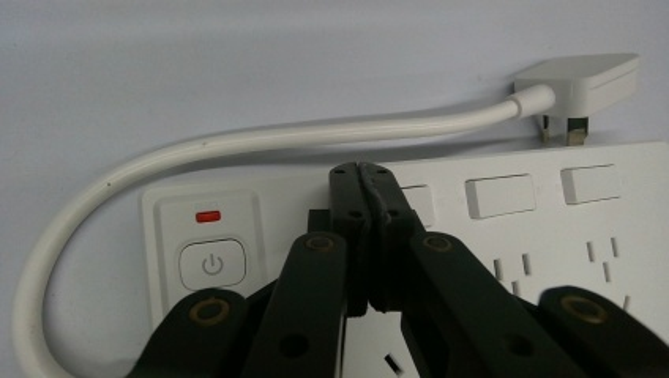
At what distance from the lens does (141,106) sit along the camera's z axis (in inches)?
4.82

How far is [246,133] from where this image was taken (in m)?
0.122

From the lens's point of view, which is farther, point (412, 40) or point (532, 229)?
point (412, 40)

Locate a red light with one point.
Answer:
[205, 214]

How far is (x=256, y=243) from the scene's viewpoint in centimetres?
10.2

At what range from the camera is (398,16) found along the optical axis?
151mm

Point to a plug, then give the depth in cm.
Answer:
(578, 81), 13.0 cm

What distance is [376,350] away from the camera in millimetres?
109

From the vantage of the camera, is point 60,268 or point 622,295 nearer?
point 60,268

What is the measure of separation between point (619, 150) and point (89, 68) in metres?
0.209

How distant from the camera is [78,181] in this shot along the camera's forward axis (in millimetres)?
116

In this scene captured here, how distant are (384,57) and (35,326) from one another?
15.6 centimetres

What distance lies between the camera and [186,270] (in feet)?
0.316

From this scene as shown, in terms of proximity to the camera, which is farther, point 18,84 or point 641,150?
point 641,150

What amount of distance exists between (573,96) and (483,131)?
35 millimetres

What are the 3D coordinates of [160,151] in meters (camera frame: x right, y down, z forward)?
(-0.060, -0.013, 0.117)

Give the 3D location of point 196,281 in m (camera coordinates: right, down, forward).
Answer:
(-0.039, 0.026, 0.096)

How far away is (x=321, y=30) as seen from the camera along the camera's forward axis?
5.57 inches

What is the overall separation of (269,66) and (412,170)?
7.0cm
